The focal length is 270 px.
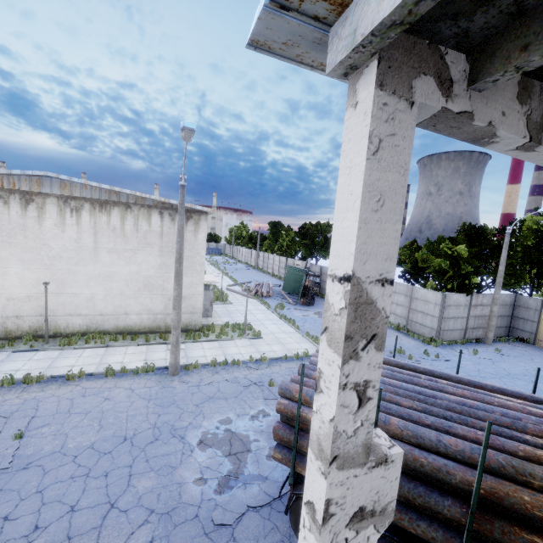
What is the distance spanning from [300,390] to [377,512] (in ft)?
9.91

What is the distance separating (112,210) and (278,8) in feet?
54.8

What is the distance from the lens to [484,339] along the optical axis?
824 inches

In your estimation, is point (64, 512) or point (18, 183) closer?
point (64, 512)

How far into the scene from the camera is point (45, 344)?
47.7 feet

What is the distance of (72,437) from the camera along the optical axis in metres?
8.40

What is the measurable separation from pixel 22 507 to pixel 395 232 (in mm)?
9719

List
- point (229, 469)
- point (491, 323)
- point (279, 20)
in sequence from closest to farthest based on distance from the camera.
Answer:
point (279, 20) < point (229, 469) < point (491, 323)

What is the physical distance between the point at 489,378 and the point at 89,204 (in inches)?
950

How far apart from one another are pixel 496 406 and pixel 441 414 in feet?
4.79

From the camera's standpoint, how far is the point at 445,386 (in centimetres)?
607

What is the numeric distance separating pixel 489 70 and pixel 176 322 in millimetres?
12339

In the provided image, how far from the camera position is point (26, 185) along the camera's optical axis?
14031 millimetres

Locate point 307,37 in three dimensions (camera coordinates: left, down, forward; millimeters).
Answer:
(-255, -1655, 1922)

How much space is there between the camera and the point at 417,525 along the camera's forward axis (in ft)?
14.8

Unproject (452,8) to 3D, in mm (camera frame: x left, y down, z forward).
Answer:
(-1100, -1595, 1649)

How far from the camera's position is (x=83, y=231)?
1518 centimetres

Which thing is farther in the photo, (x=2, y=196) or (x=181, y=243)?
(x=2, y=196)

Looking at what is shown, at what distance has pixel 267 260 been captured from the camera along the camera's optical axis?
179 feet

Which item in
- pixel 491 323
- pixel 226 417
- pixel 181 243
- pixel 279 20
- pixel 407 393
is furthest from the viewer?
pixel 491 323

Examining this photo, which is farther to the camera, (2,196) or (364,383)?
(2,196)

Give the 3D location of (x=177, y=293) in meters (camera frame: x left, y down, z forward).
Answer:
(4.15, 1.00, 12.02)

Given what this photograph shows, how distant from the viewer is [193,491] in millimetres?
6973
